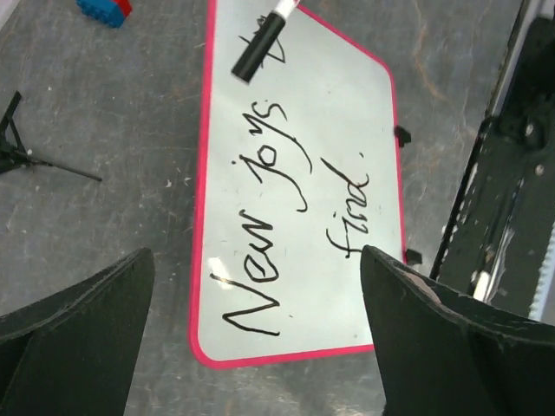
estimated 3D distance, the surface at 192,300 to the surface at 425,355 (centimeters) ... 20
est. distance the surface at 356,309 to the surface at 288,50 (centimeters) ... 26
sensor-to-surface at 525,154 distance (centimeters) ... 51
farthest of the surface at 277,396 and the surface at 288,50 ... surface at 277,396
